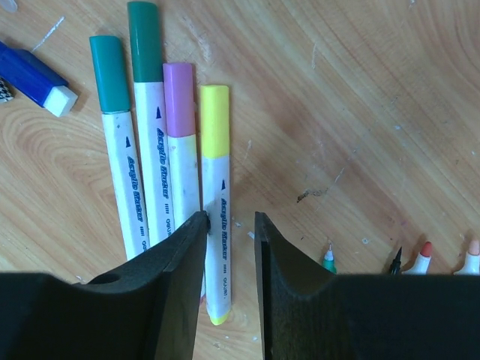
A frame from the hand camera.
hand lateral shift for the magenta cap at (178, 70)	left by 2 centimeters
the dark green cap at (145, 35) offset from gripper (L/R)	left by 3 centimeters
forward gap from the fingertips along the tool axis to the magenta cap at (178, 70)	4 centimeters
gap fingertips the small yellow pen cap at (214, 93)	6 centimeters
